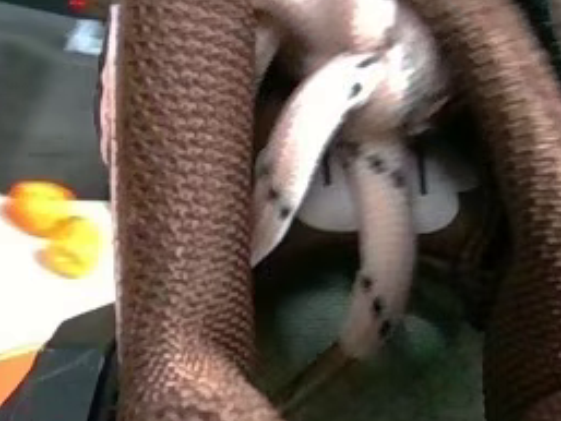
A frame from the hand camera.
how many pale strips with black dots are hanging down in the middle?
two
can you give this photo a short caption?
close-up of brown textured material and pale spotted strips
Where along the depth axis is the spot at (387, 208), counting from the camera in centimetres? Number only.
7.6
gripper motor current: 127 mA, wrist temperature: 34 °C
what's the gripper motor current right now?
the gripper motor current is 127 mA.
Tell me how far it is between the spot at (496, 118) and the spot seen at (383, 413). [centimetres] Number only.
2.9
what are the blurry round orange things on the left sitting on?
a white surface
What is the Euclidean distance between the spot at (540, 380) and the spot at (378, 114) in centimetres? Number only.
2.6
